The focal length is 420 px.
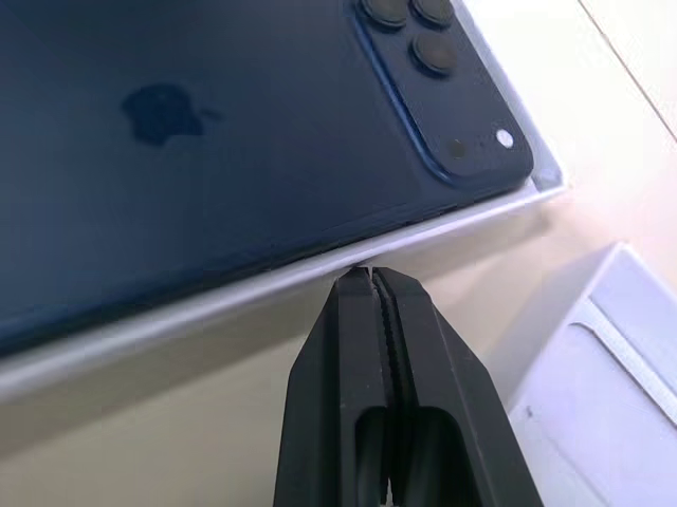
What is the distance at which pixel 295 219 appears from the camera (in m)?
0.088

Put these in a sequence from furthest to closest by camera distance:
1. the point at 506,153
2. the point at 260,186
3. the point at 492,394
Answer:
the point at 506,153 → the point at 260,186 → the point at 492,394

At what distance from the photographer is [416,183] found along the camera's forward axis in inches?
4.12

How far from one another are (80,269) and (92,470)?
47mm

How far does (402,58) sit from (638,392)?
135 millimetres

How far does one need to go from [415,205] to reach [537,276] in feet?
0.253

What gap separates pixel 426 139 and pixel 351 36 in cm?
3.6

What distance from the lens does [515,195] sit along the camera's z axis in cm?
12.6

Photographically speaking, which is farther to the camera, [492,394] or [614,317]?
[614,317]

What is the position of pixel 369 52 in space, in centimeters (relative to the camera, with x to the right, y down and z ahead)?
(1.0, -5.6, 11.6)

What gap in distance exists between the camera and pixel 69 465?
3.45 inches

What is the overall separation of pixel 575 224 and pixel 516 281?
46mm

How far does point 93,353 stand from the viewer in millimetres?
75

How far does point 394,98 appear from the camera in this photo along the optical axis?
11.3 centimetres

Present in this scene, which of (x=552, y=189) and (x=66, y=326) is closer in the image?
(x=66, y=326)

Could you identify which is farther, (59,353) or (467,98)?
(467,98)

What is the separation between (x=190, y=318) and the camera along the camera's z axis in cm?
8.1

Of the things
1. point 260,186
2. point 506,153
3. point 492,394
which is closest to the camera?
point 492,394

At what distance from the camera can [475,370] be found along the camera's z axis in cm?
6.6

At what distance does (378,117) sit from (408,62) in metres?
0.025

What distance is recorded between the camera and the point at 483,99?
12.7cm

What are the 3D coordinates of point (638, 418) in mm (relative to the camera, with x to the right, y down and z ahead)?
(103, 56, 139)

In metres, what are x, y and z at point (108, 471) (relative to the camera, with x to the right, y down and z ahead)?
(-0.049, 0.047, 0.089)
